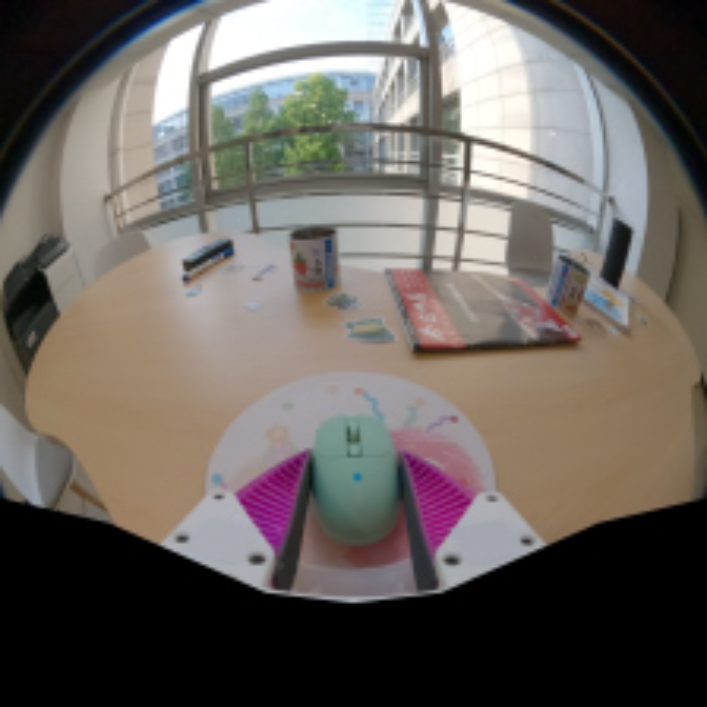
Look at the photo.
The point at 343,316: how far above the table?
about 0 mm
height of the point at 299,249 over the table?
about 69 mm
